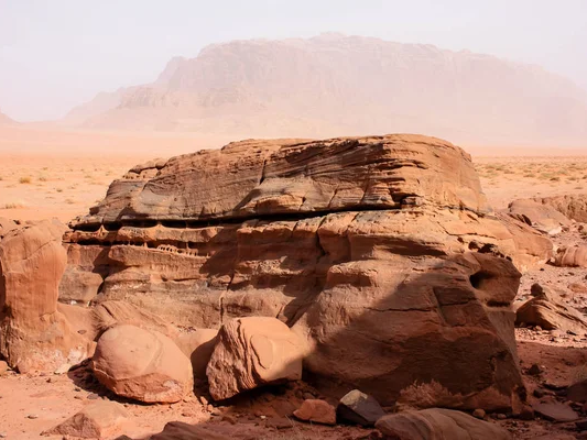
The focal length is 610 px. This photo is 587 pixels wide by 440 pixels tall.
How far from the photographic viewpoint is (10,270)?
7089 mm

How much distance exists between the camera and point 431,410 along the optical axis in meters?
4.91

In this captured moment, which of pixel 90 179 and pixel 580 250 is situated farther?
pixel 90 179

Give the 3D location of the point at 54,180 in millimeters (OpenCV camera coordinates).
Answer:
(-12289, -2010, 31345)

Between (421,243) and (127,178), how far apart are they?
236 inches

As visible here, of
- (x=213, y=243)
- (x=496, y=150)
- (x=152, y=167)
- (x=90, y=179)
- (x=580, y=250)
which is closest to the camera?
(x=213, y=243)

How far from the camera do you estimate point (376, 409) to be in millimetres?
5669

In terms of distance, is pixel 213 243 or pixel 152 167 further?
pixel 152 167

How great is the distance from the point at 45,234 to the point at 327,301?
355cm

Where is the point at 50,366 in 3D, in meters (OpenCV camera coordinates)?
(-2.86, 1.73, 7.15)

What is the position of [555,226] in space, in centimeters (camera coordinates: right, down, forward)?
(741, 17, 1733)

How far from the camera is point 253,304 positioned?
7446 millimetres

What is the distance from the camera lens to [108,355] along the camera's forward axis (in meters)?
6.35

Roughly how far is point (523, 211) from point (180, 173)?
1210cm

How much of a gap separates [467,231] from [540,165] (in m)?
39.5

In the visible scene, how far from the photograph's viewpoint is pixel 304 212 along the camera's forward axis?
7630mm

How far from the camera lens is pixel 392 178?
6874 millimetres

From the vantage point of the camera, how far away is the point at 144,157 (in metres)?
53.4

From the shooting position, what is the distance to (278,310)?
722cm

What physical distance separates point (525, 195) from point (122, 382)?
22.7 m

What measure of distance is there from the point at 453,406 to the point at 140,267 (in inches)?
202

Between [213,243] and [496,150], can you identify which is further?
[496,150]

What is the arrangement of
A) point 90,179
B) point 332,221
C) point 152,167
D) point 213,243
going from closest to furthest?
point 332,221
point 213,243
point 152,167
point 90,179
